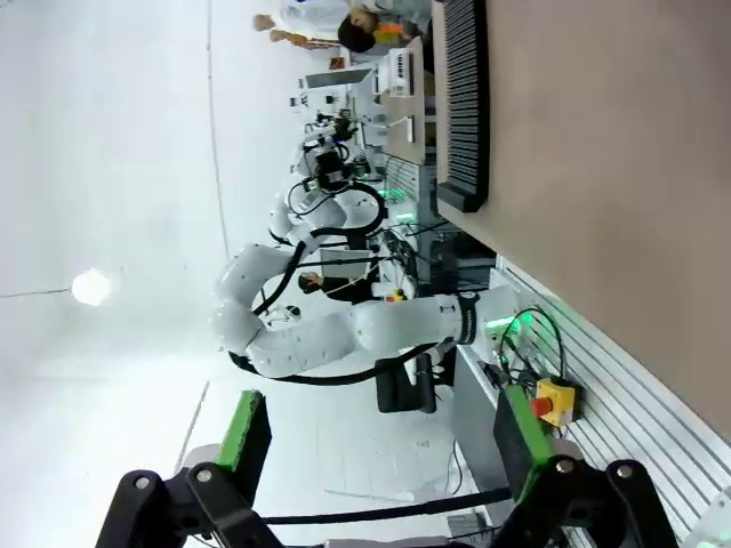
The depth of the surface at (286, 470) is 290 centimeters.
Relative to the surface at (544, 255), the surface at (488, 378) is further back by 51 centimeters.
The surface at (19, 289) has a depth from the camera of 409 centimeters.
